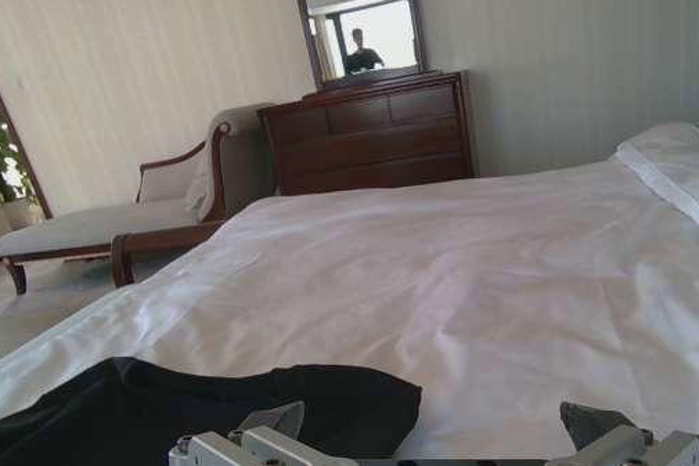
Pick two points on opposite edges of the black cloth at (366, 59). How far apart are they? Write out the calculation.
Real size ≈ 22.3 cm
Edge pixels: (344, 63), (380, 57)
Apparent size = √((380 - 344)² + (63 - 57)²) = 36 px
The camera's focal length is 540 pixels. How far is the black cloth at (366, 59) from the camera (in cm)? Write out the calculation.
Depth = focal length · real size / apparent size = 540 · 22.3 / 36 = 334.5 cm
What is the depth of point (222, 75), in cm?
353.4
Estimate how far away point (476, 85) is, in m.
3.278
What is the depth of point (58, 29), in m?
3.613
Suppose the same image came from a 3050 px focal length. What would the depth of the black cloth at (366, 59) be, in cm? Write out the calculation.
Depth = focal length · real size / apparent size = 3050 · 22.3 / 36 = 1889.3 cm
